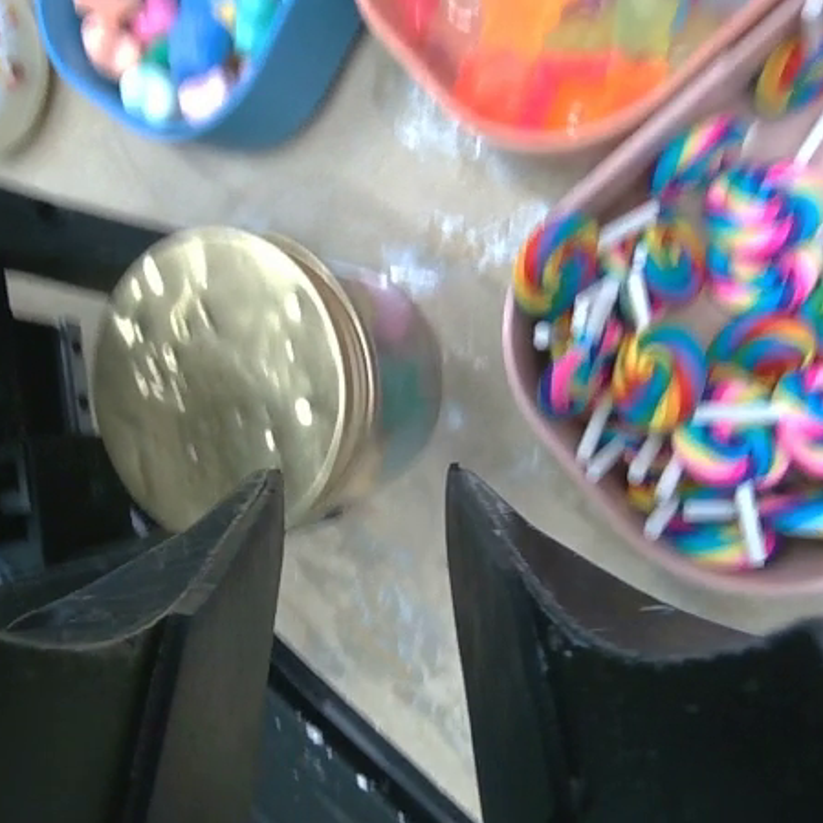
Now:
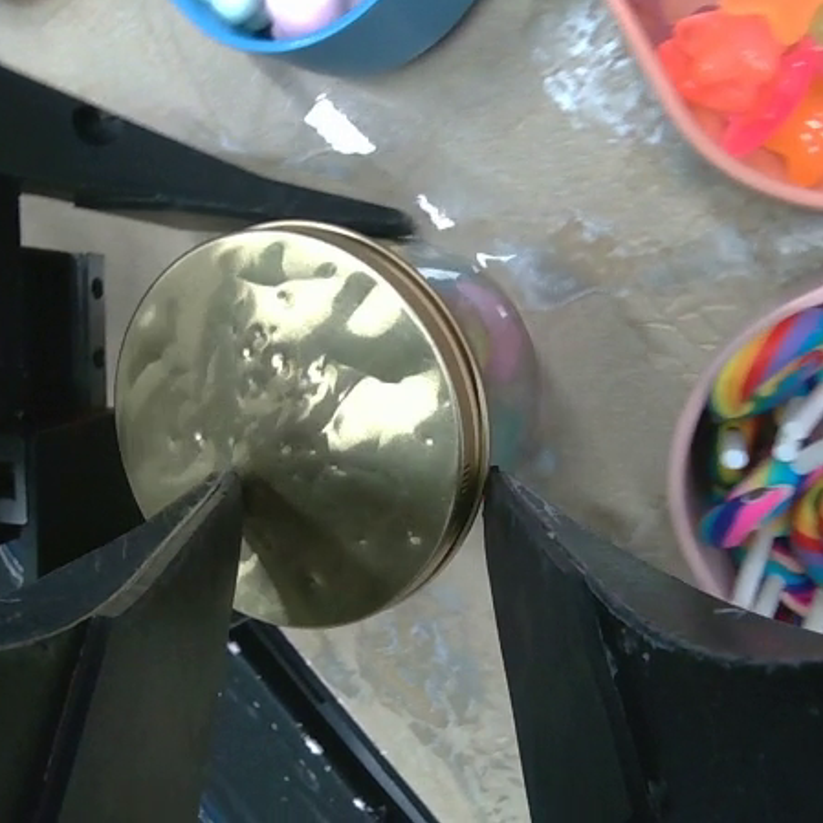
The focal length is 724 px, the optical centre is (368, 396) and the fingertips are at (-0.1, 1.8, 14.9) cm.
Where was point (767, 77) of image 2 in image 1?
[522, 85]
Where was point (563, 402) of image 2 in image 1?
[458, 364]
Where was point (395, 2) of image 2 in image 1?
[266, 84]
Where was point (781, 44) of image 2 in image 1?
[525, 62]
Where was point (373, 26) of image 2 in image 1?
[258, 103]
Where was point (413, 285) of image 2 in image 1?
[299, 259]
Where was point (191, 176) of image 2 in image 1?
[134, 238]
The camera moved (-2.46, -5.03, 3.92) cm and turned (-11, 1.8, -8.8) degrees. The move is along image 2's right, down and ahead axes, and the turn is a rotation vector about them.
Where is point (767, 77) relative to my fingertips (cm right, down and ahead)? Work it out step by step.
Same point in image 1: (522, 85)
Lens distortion: small
Without the rotation = (522, 85) rotated by (11, -1.8, 8.8) degrees = (575, -63)
Parallax in x = 575 - 767 = -192 px
Pixels from centre = 575 - 368 = 207 px
Depth = (focal length * move right - pixels from centre * move ahead) / parallax = (724 * (-2.46) - 207 * 3.92) / (-192) = (-1781.04 - 811.44) / (-192) = -2592.48 / (-192) = 13.5 cm
Right of the camera: about 7.6 cm
Down from the camera: about -6.0 cm
From the fingertips = (right, down, depth) - fingertips = (7.6, -6.0, 13.5) - (-0.1, 1.8, 14.9) = (7.7, -7.8, -1.4) cm
Would closing now pinch that exact spot? no
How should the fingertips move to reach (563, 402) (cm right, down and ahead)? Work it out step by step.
Same point in image 1: (458, 364)
Lens distortion: small
Without the rotation = (458, 364) rotated by (11, -1.8, 8.8) degrees = (452, 236)
Parallax in y = 236 - 402 = -166 px
Pixels from centre = 236 - 396 = -160 px
Depth = (focal length * move down - pixels from centre * move ahead) / parallax = (724 * (-5.03) - (-160) * 3.92) / (-166) = (-3641.72 - (-627.2)) / (-166) = -3014.52 / (-166) = 18.2 cm
Right of the camera = (x - centre x) * depth / focal length = (563 - 368) * 18.2 / 724 = 4.9 cm
Down from the camera = (y - centre y) * depth / focal length = (402 - 396) * 18.2 / 724 = 0.2 cm
From the fingertips = (right, down, depth) - fingertips = (4.9, 0.2, 18.2) - (-0.1, 1.8, 14.9) = (5.0, -1.6, 3.3) cm
Would closing now pinch that exact spot? no
